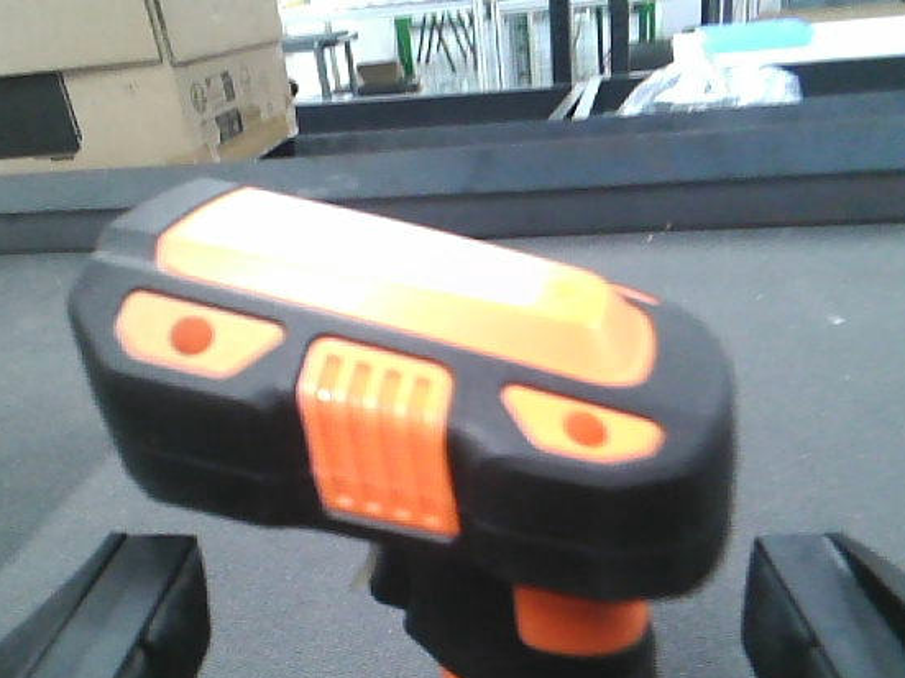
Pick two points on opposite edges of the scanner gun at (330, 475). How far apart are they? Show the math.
True span ≈ 9.3 cm
Endpoints: (104, 415), (705, 577)
Apparent span = √((705 - 104)² + (577 - 415)²) = 622 px
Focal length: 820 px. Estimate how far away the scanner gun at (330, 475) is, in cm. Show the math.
Distance = focal length × true span / apparent span = 820 × 9.3 / 622 = 12.3 cm
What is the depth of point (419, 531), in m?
0.124
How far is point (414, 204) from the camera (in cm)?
70.3
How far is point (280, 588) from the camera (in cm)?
33.4
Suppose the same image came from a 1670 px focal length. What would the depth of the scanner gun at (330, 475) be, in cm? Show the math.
Distance = focal length × true span / apparent span = 1670 × 9.3 / 622 = 25.0 cm
